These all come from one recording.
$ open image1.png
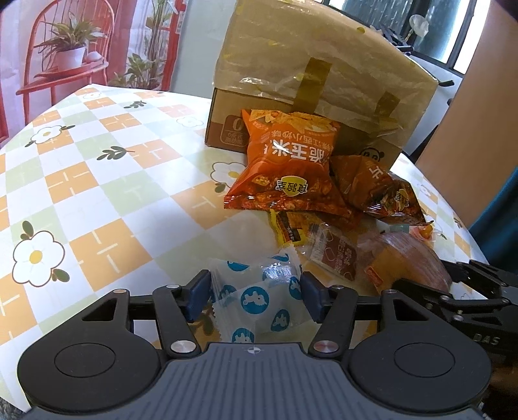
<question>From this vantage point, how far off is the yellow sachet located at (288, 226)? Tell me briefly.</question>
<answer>0.231 meters, roughly.</answer>
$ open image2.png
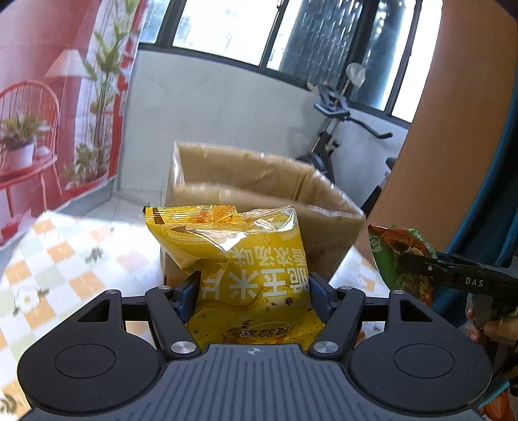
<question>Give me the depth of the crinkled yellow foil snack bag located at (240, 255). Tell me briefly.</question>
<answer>0.119 meters, roughly.</answer>
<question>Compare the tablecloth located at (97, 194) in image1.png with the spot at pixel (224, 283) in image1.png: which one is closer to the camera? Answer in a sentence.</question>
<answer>The spot at pixel (224, 283) in image1.png is the nearer one.</answer>
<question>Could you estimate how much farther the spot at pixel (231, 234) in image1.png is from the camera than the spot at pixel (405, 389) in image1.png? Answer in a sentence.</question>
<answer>My estimate is 0.182 meters.</answer>
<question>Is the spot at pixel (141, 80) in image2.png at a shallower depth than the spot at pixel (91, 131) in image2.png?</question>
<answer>No.</answer>
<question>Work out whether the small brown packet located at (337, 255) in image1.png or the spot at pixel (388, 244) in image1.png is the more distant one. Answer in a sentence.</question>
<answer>I think the small brown packet located at (337, 255) in image1.png.</answer>
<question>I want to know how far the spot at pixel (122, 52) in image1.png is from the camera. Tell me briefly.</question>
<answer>Looks like 0.784 meters.</answer>
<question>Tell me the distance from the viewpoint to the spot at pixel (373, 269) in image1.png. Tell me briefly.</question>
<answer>0.193 meters from the camera.</answer>
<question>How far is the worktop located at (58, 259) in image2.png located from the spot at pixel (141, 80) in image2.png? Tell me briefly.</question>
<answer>Looks like 1.382 meters.</answer>
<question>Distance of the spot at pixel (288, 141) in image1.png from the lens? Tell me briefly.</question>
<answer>About 0.227 meters.</answer>
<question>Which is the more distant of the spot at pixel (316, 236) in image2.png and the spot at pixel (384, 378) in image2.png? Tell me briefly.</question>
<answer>The spot at pixel (316, 236) in image2.png, by depth.</answer>
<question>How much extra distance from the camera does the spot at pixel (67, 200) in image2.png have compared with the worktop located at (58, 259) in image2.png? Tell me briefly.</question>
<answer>By about 0.588 meters.</answer>
